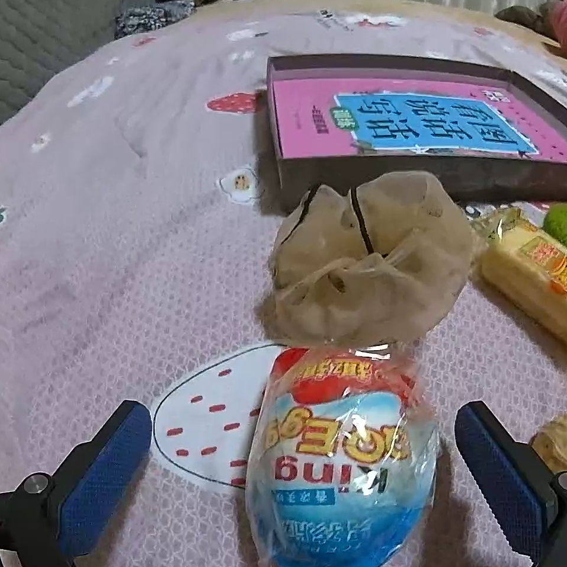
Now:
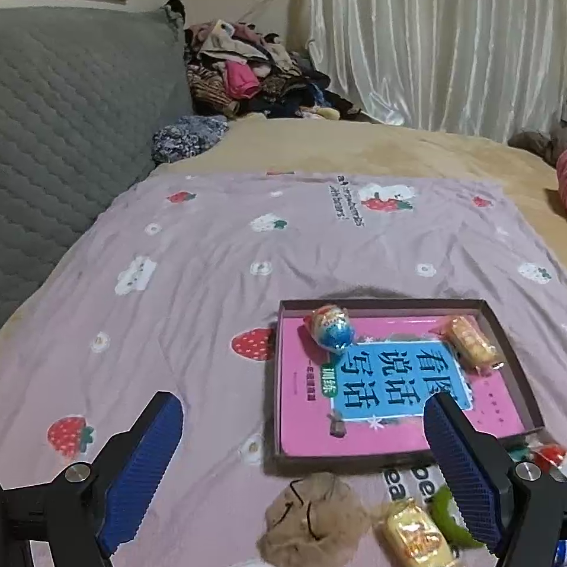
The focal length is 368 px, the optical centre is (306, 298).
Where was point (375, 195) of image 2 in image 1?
[364, 20]
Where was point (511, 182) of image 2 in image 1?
[506, 32]
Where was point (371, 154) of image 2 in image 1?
[353, 7]
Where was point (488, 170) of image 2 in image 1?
[480, 23]
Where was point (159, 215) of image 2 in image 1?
[120, 54]
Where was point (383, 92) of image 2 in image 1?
out of view
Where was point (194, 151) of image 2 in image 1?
[160, 24]
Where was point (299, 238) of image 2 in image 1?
[284, 37]
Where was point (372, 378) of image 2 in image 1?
[403, 117]
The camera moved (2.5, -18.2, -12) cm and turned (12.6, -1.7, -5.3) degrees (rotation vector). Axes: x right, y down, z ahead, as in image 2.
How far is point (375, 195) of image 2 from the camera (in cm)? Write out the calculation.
In image 1: (364, 20)
Lens distortion: too large to triangulate
Estimated depth ≈ 82.1 cm
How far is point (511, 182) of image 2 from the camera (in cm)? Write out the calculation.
In image 1: (506, 32)
Lens distortion: too large to triangulate
Estimated depth ≈ 102.1 cm
